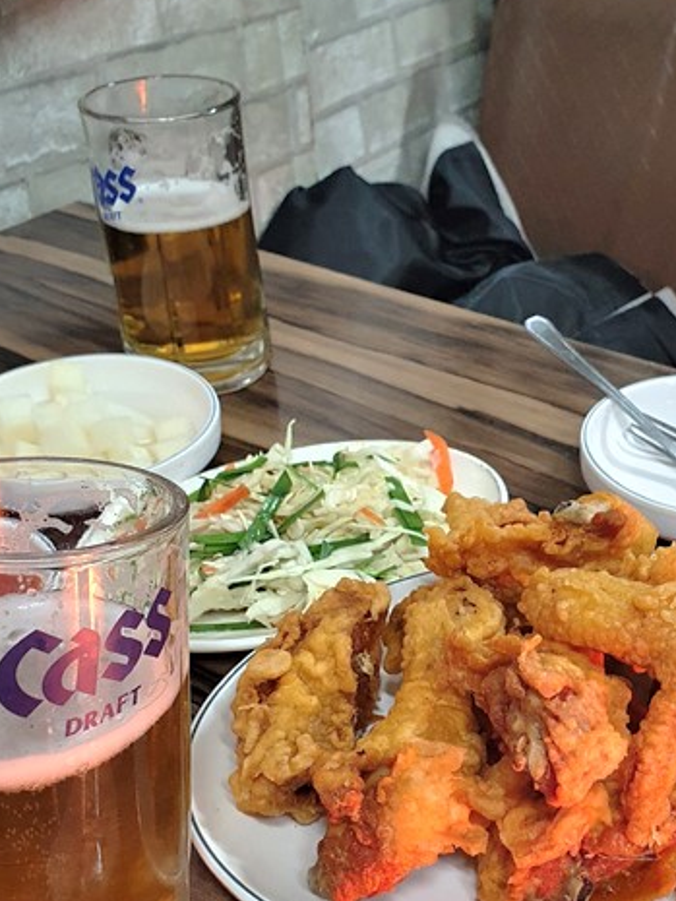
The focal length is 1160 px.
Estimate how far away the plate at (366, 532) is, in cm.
53.8
